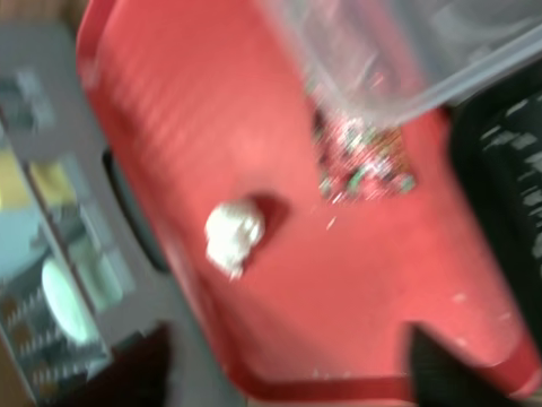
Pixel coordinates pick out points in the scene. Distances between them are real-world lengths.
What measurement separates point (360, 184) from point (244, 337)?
21.4 centimetres

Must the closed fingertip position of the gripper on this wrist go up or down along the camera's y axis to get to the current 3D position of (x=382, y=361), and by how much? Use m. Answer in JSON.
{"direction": "down", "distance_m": 0.077}

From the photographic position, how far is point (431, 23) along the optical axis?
171 millimetres

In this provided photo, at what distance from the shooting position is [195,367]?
37.4 centimetres

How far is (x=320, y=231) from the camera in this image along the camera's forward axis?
258 millimetres

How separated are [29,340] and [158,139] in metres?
0.522

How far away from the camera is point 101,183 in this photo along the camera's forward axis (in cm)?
37.7

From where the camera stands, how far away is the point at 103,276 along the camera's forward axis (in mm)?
362

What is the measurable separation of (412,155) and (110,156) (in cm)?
31.4

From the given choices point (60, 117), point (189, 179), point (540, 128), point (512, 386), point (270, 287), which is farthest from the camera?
point (60, 117)

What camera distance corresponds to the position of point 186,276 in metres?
0.382

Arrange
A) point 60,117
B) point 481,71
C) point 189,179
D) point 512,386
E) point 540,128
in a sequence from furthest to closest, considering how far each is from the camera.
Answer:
point 60,117 > point 189,179 > point 512,386 > point 540,128 > point 481,71

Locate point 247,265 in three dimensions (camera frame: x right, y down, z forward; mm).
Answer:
(-20, 54, 323)

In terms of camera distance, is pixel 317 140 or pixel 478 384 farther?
pixel 317 140

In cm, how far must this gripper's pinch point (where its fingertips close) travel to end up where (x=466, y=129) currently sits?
12.2

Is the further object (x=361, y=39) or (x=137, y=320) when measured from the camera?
(x=137, y=320)

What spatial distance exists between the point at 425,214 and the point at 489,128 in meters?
0.057

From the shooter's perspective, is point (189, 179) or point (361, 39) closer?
point (361, 39)

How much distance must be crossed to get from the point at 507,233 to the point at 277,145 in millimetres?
153

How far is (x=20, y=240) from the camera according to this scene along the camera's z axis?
0.443 m

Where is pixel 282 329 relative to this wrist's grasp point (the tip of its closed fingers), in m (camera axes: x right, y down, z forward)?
(0.006, 0.074, 0.222)

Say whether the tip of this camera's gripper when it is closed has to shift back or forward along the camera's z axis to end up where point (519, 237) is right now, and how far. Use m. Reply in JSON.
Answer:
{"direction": "forward", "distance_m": 0.076}

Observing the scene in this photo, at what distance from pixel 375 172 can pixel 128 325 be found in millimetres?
275

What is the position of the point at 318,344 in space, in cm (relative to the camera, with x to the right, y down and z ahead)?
(3.9, 11.3, 29.3)

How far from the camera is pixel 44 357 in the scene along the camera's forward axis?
25.29 inches

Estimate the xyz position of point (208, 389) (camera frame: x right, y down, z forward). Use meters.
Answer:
(-0.063, 0.189, 0.374)

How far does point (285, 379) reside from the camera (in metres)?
0.335
